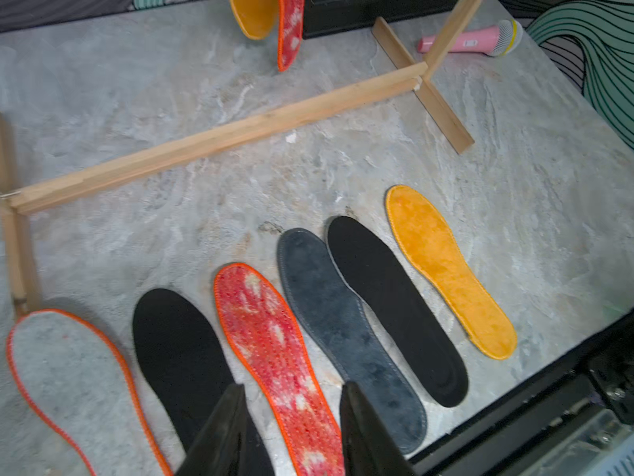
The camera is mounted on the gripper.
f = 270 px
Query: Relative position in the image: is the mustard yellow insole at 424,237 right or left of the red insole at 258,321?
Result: Right
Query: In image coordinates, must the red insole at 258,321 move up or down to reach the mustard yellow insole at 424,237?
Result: Up
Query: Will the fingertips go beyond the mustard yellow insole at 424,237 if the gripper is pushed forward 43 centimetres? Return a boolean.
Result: True
